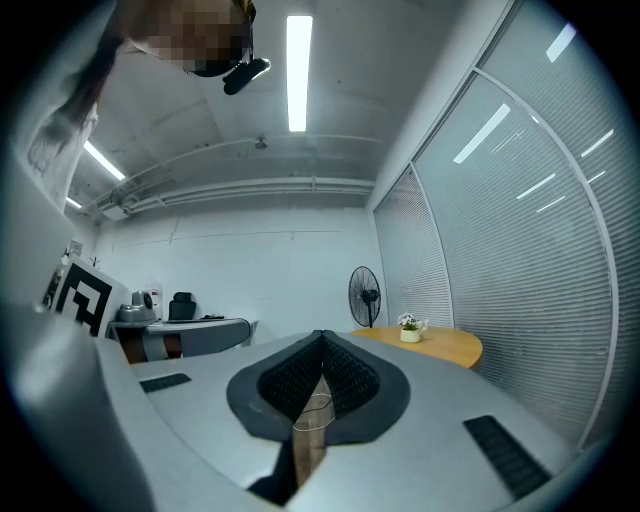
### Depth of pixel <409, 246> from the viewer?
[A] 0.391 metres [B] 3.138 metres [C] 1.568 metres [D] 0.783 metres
C

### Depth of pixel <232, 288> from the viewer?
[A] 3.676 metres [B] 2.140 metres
B

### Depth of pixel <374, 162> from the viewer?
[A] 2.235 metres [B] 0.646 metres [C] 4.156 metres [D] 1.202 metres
A

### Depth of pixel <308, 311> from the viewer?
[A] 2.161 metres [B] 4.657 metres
A

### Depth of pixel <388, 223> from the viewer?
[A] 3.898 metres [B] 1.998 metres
B

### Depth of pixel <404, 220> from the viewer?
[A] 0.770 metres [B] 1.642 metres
B

